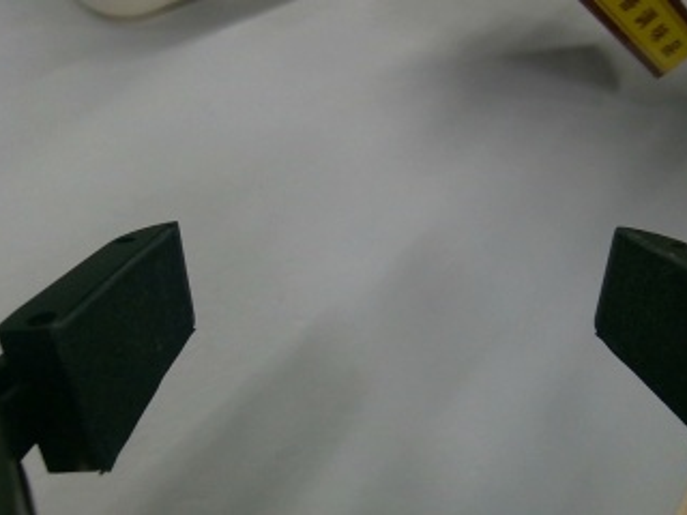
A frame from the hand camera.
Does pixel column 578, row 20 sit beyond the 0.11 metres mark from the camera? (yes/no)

yes

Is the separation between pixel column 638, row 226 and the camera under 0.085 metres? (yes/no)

no

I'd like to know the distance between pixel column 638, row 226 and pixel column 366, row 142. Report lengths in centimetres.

12 centimetres

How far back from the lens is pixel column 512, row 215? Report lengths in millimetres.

183 millimetres

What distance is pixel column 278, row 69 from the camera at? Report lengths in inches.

8 inches

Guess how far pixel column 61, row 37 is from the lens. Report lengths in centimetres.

21 centimetres

